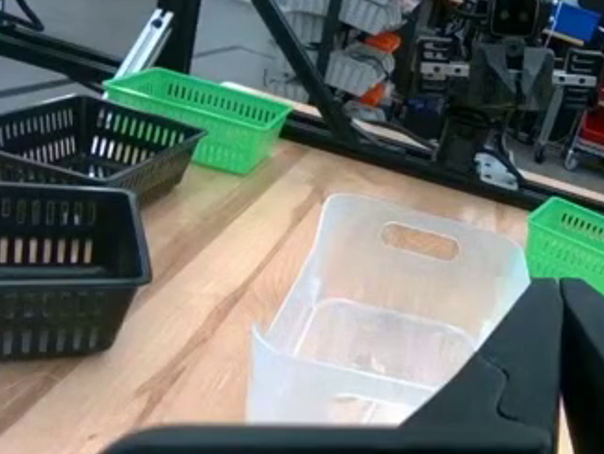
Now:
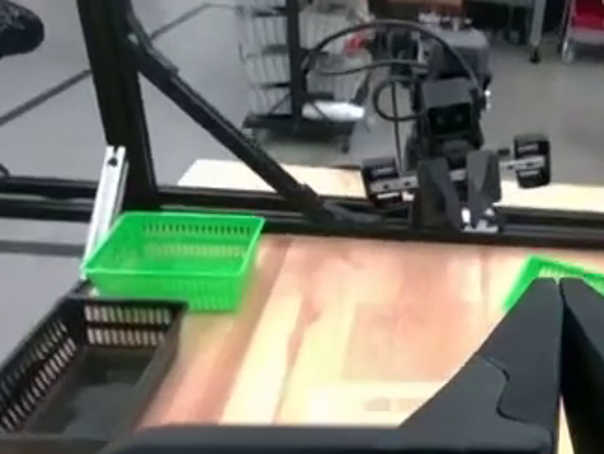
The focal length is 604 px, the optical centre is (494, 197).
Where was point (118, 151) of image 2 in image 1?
[165, 15]
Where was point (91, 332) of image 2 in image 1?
[97, 140]
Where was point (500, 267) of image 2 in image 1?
[516, 219]
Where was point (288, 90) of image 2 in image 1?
hidden
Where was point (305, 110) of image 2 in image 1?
hidden
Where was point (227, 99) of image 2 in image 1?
hidden
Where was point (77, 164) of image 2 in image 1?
hidden
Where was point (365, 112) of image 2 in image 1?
hidden
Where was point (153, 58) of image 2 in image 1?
out of view
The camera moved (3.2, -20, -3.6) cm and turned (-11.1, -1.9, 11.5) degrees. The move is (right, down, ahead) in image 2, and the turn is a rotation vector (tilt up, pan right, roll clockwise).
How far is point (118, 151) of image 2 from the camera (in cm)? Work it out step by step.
Match in image 1: (165, 15)
Lens distortion: small
Without the rotation = (165, 15) rotated by (11.1, 1.9, -11.5) degrees = (126, -43)
Disparity in y = -43 - 151 = -194 px
Pixels from centre = -43 - 197 = -240 px
Depth = (focal length × move down - pixels from centre × move ahead) / disparity = (604 × (-20) - (-240) × (-3.6)) / (-194) = (-12080 - 864) / (-194) = -12944 / (-194) = 66.7 cm
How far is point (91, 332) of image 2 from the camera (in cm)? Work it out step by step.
Match in image 1: (97, 140)
Lens distortion: small
Without the rotation = (97, 140) rotated by (11.1, 1.9, -11.5) degrees = (101, 102)
Disparity in y = 102 - 332 = -230 px
Pixels from centre = 102 - 197 = -95 px
Depth = (focal length × move down - pixels from centre × move ahead) / disparity = (604 × (-20) - (-95) × (-3.6)) / (-230) = (-12080 - 342) / (-230) = -12422 / (-230) = 54.0 cm
